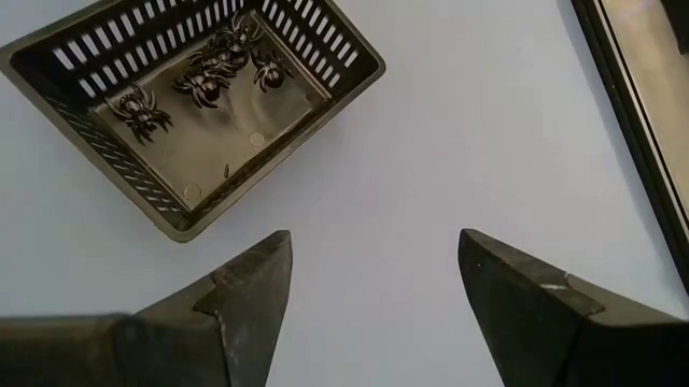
Input: Would taping a card over the left half of the image leave the dark spider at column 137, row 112 mostly uncovered?
[a] no
[b] yes
Output: [a] no
Input: Would panning the wrist camera slightly right bring the dark spider nearer the image centre?
[a] yes
[b] no
Output: [b] no
